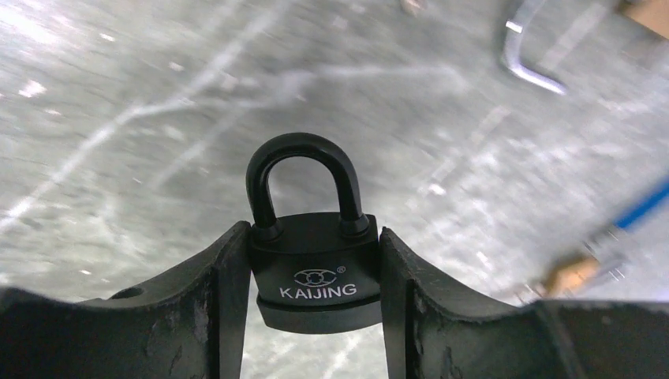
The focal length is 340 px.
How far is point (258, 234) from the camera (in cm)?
13.3
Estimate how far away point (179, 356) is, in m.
0.070
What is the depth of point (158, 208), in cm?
16.9
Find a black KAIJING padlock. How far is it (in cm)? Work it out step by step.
Pixel: (314, 258)
Edges: (251, 235), (376, 230)
Span in pixels = √((376 - 251)² + (235 - 230)²) = 125 px
Physical span ≈ 4.9 cm
Depth = focal length × physical span / span in pixels = 340 × 4.9 / 125 = 13.3 cm
